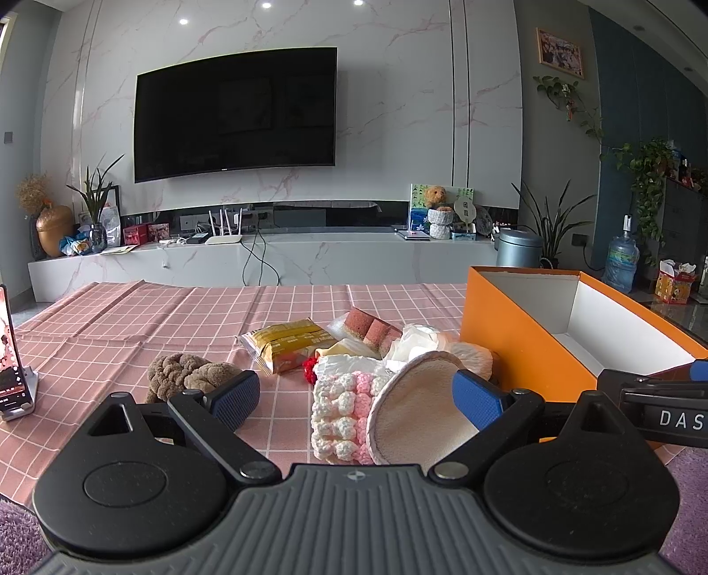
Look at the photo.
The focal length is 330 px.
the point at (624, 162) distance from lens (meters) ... 1.68
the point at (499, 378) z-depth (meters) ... 0.34
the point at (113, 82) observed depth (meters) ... 1.35
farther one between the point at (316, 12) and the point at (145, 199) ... point at (145, 199)
